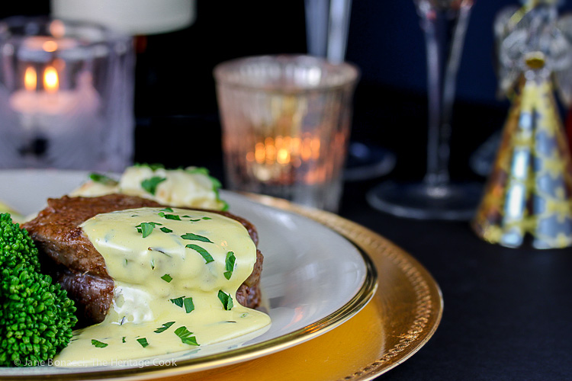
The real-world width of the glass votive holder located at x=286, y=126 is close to 6.9 centimeters.
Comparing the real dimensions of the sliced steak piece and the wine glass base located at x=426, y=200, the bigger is the sliced steak piece.
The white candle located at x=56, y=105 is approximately 4.6 centimeters in width.
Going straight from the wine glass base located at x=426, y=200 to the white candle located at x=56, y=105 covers 20.9 centimeters.
